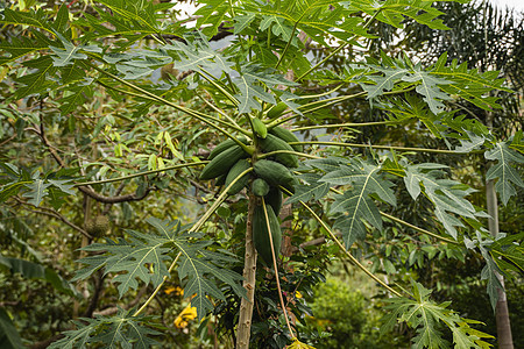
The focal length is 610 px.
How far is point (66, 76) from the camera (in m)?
2.130
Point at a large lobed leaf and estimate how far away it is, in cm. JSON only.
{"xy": [155, 257], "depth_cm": 193.6}
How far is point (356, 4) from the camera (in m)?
2.138
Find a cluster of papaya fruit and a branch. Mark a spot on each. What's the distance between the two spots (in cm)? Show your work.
Cluster of papaya fruit: pixel (259, 179), depth ≈ 216.1 cm
Branch: pixel (382, 148), depth ≈ 224.4 cm
Difference across the image ≈ 47.1 cm
Depth difference = 224.4 - 216.1 = 8.3 cm
Straight-line distance = √(difference across the image² + depth difference²) = √(47.1² + 8.3²) = 47.8 cm
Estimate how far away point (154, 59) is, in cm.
194.7
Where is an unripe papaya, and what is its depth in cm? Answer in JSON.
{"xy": [264, 234], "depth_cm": 217.2}
